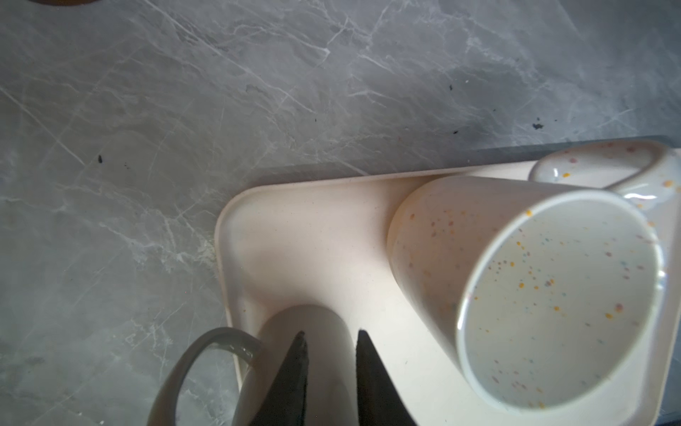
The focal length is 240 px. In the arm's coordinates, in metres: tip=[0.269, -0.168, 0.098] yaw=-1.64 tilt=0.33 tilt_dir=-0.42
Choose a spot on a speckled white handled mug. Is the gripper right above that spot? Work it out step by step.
Speckled white handled mug: at (528, 271)
Going straight down, the gripper lands at: (316, 263)
Offset right in the picture ≈ 0.126 m
Offset up in the picture ≈ 0.008 m (measured in the arm's xy plane; from this camera angle, the point appears below the landing spot)
Picture right, in the arm's axes = (cos(yaw), sin(yaw)) = (cos(-1.64), sin(-1.64)) = (-0.069, -0.998)
Picture up, in the arm's axes = (-sin(yaw), cos(yaw)) = (0.998, -0.069)
Move = offset right × picture right + offset up × picture up = 0.126 × (-0.069, -0.998) + 0.008 × (0.998, -0.069) = (-0.001, -0.126) m
Target = tip + move = (0.269, -0.168) + (-0.001, -0.126) = (0.268, -0.294) m
Distance to move = √((-0.001)² + (-0.126)²) = 0.126 m
Lined up (within 0.02 m)? 0.126 ≥ 0.02, so no
